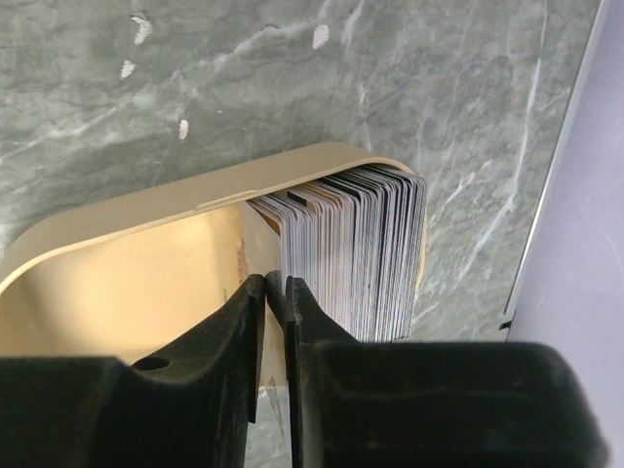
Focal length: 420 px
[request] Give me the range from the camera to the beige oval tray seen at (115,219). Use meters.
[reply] About 0.153 meters
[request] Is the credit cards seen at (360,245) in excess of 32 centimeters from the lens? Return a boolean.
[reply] False
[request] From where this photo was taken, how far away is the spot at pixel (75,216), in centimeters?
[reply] About 16.1 centimeters
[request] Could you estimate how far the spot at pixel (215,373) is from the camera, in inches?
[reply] About 2.5 inches
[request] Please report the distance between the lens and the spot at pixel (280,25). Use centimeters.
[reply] About 18.1 centimeters
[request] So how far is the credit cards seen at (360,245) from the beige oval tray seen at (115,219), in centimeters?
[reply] About 9.5 centimeters
